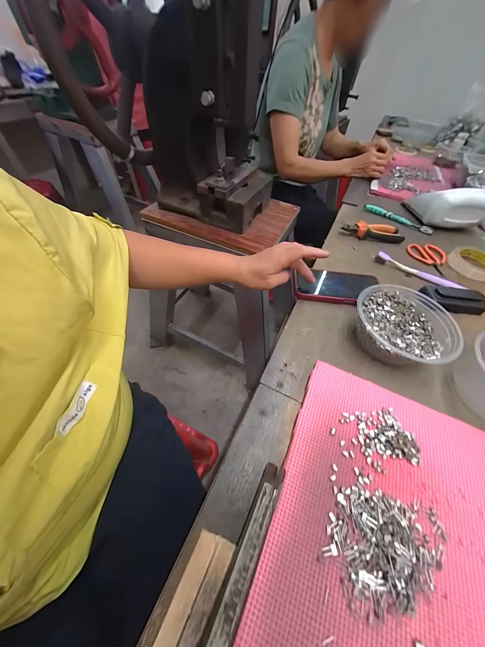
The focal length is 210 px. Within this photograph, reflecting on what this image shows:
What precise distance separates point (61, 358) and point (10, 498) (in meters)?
0.095

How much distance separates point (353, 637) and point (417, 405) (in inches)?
8.84

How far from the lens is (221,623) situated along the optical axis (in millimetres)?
158

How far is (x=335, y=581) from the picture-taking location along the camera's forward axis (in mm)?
180

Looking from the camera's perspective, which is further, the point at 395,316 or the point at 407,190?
the point at 407,190

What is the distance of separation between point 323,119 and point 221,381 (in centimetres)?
118.9

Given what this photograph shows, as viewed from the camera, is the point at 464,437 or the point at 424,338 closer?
the point at 464,437

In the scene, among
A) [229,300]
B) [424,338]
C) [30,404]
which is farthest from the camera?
[229,300]

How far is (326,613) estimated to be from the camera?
0.170m

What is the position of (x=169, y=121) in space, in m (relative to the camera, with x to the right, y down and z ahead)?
(-0.219, -0.608, 0.636)

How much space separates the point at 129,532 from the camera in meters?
0.306

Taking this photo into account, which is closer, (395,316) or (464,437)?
(464,437)

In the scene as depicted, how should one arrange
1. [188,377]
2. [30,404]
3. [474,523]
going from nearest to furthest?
1. [30,404]
2. [474,523]
3. [188,377]

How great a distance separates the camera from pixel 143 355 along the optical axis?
109.2 cm

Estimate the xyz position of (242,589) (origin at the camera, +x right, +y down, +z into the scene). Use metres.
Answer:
(0.000, 0.210, 0.167)

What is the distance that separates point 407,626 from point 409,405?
19.0cm

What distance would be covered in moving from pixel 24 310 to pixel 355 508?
330 mm

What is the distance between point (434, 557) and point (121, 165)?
8.601 feet

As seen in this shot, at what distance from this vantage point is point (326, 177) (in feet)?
2.587

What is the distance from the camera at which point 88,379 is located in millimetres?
214

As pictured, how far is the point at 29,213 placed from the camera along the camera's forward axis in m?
0.148

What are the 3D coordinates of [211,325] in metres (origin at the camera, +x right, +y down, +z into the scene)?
(-0.188, 0.014, 1.298)

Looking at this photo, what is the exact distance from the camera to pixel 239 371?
3.440ft
